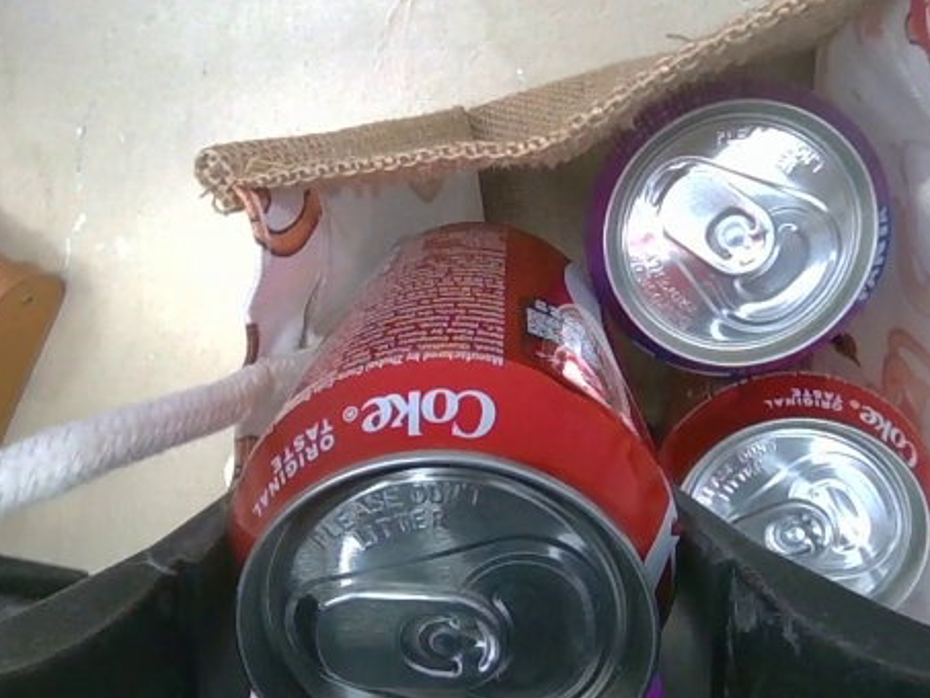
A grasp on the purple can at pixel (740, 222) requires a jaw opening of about 2.4 in.
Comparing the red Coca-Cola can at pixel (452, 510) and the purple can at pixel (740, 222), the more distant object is the purple can.
